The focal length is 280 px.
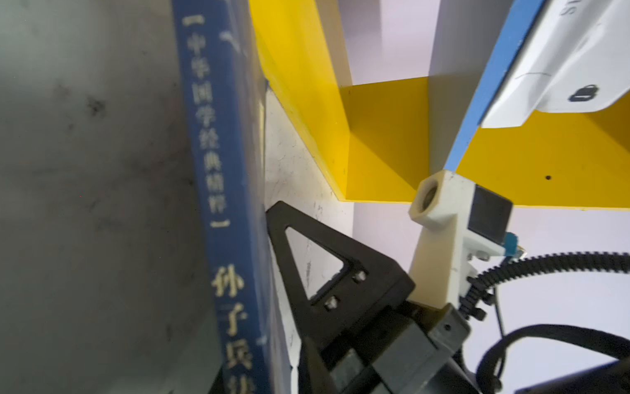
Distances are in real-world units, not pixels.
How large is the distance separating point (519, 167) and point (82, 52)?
48.9 centimetres

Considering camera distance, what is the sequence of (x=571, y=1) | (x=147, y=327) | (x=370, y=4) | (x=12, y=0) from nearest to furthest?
(x=12, y=0)
(x=147, y=327)
(x=571, y=1)
(x=370, y=4)

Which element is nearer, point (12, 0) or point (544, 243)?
point (12, 0)

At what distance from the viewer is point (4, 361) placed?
0.056 m

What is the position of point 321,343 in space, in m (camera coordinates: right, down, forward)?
(0.002, 0.073, 0.150)

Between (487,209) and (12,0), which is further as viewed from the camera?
(487,209)

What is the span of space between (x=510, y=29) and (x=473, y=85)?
0.052 meters

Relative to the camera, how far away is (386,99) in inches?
19.24

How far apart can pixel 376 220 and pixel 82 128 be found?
0.696 m

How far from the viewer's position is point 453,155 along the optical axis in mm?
281

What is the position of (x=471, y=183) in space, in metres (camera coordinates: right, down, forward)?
(0.096, -0.008, 0.191)

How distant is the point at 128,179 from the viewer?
0.286ft

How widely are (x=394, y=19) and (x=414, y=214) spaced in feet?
1.383

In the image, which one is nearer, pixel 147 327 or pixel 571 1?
pixel 147 327

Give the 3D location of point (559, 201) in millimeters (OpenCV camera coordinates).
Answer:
(306, 6, 403)

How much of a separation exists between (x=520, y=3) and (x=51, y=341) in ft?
0.677

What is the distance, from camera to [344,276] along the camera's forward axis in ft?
0.552

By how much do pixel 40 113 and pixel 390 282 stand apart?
162 mm

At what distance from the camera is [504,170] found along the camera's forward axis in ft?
1.401

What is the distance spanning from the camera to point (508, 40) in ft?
0.498

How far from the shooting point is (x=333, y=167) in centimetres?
36.1

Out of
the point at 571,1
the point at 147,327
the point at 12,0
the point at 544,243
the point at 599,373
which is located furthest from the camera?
the point at 544,243

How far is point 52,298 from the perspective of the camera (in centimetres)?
6.5
